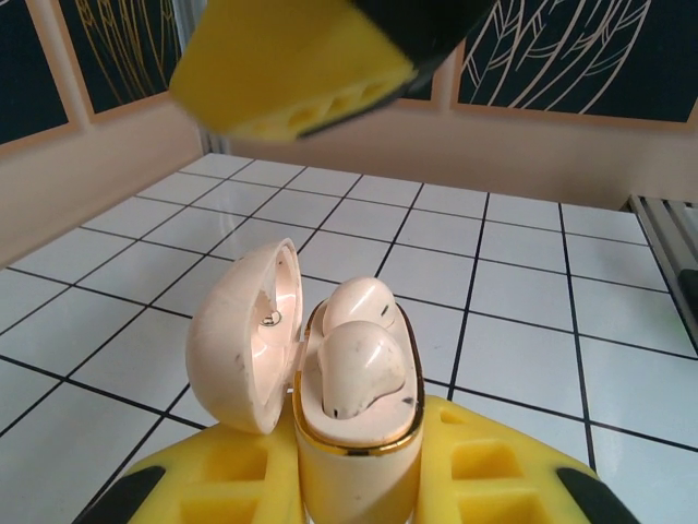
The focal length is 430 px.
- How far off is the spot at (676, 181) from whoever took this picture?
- It's 61.6 centimeters away.
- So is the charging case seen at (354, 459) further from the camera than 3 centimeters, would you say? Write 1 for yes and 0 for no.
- 1
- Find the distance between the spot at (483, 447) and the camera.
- Approximately 6.8 centimeters.
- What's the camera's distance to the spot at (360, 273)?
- Approximately 47.5 centimeters.
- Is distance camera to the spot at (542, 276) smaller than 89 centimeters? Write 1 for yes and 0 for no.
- 1
